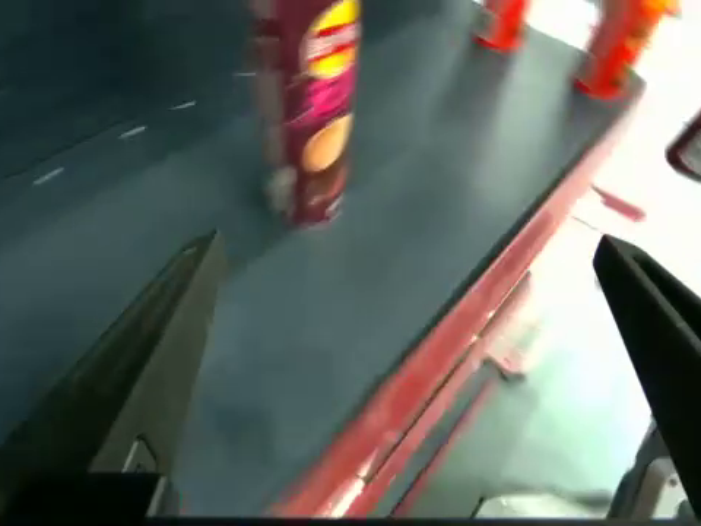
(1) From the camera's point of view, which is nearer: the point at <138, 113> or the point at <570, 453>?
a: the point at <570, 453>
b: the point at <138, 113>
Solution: b
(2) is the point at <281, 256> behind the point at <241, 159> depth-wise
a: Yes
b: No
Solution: b
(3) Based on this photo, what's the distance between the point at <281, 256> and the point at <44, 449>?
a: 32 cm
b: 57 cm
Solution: a
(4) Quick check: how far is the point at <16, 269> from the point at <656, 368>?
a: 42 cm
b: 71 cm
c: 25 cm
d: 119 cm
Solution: a
